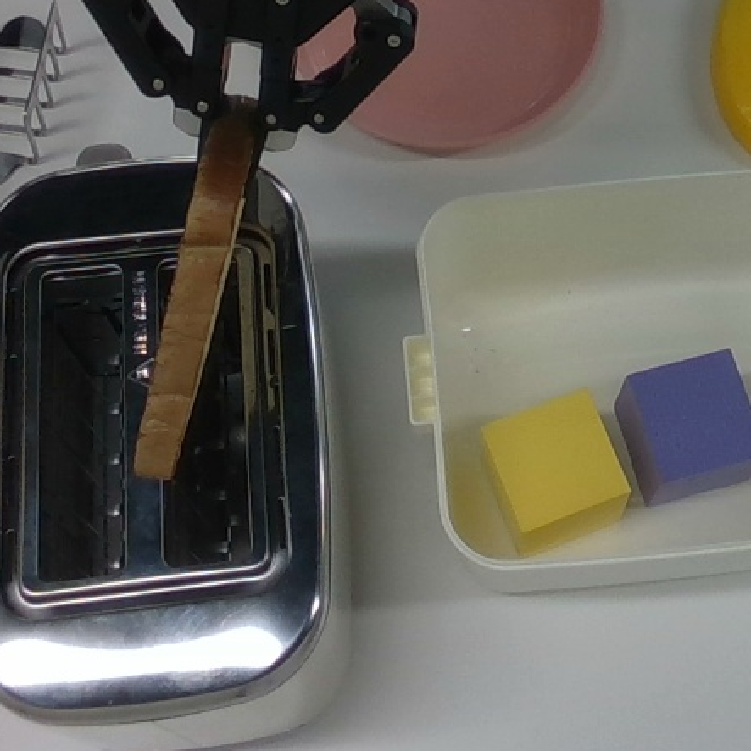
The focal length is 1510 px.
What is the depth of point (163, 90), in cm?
59.2
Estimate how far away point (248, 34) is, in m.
0.578
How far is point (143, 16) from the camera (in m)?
0.586
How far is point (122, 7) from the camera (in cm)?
57.1
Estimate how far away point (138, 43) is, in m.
0.580
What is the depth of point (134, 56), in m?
0.583
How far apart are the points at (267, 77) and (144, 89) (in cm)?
5.1
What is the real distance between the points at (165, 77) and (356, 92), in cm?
7.5
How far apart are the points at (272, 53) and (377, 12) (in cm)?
4.3
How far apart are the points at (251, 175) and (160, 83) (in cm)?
5.4
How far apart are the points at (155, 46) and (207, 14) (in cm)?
4.8
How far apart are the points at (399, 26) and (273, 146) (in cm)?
7.7
